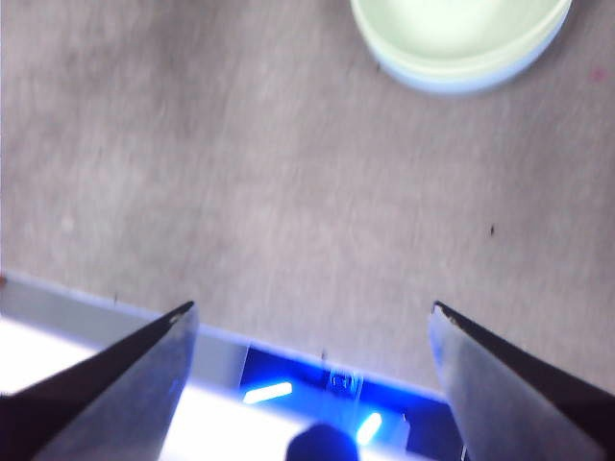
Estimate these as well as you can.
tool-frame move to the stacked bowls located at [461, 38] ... 0.112 m to the right, 0.088 m up, 0.245 m forward
